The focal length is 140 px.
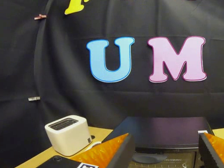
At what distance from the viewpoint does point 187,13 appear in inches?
27.98

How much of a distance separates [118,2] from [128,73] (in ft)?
1.895

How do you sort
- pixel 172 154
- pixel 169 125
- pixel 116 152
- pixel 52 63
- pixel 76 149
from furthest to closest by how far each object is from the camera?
pixel 52 63 → pixel 76 149 → pixel 169 125 → pixel 172 154 → pixel 116 152

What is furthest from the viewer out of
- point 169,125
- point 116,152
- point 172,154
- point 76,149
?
point 76,149

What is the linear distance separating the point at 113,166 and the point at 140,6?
3.214 ft

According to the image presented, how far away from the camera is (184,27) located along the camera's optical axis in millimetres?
729

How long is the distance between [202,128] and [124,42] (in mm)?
712

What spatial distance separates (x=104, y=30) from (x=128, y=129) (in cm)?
72.2

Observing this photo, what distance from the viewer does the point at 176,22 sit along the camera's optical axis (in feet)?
2.426

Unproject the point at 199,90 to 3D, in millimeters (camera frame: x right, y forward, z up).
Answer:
(525, 740, -55)

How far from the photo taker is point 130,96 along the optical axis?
0.874 metres

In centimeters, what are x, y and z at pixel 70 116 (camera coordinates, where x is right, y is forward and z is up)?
(-23.0, 70.2, -18.9)

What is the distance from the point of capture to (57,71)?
101.7 cm

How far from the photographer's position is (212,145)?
0.088 meters

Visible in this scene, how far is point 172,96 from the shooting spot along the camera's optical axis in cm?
79.5

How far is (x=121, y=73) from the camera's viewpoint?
0.878 metres

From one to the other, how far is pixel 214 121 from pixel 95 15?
3.844 ft

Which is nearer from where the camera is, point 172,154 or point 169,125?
point 172,154

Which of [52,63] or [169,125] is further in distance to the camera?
[52,63]

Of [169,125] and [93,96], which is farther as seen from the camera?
[93,96]

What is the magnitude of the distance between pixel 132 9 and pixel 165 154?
92.9 cm

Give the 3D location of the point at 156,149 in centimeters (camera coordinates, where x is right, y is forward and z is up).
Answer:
(9.7, 31.3, -19.4)

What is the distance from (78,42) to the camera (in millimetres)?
961
